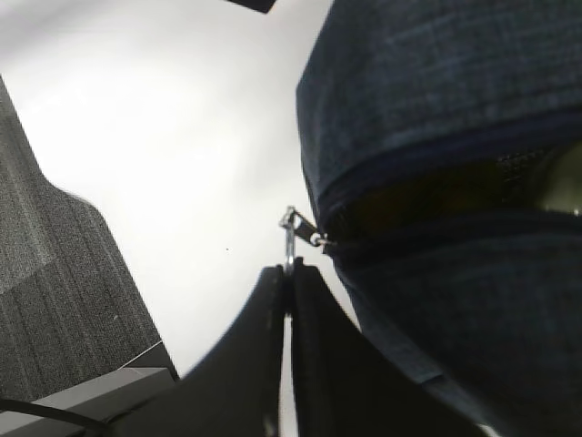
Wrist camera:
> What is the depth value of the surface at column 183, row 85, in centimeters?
About 35.1 cm.
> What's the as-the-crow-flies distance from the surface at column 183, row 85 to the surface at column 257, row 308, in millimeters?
293 mm
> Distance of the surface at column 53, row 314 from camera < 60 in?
yes
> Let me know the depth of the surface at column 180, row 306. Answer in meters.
Roughly 0.273 m.
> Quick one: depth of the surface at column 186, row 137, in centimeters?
About 32.8 cm from the camera.
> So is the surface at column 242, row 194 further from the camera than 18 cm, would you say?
yes
